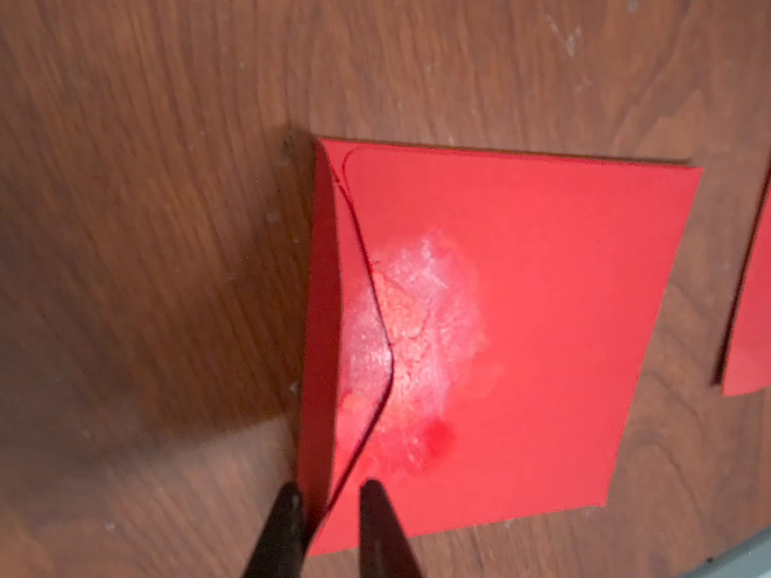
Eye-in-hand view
Input: I want to touch the red envelope located at (518, 331). How should I move, in my own frame?
a) 5.0 cm right, 1.5 cm up and 3.4 cm forward
b) 5.0 cm left, 1.5 cm up and 3.4 cm forward
Output: a
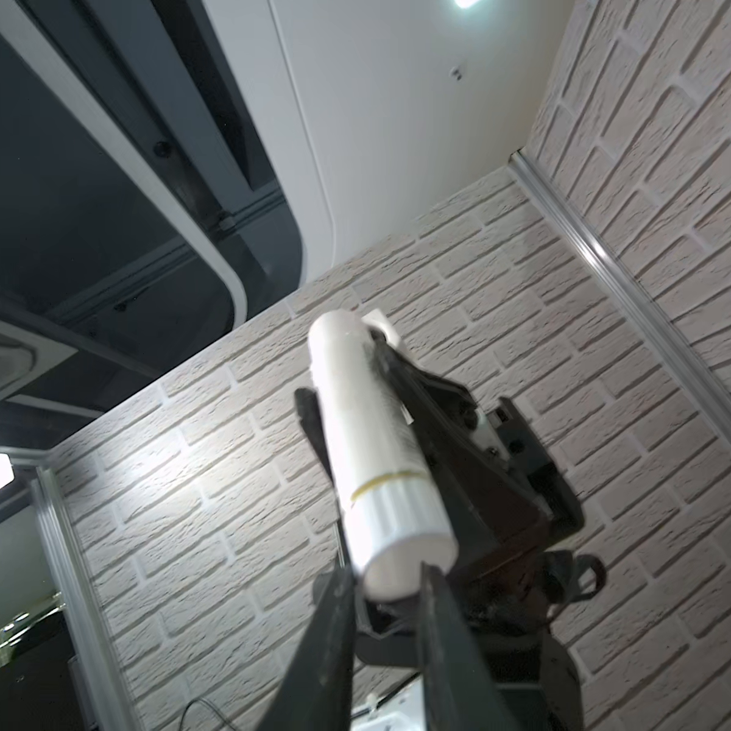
Input: I want to touch the ridged knob located at (398, 512). How should I move, in my own frame? In cm, please.
Output: 0.1 cm right, 1.9 cm up and 0.4 cm forward
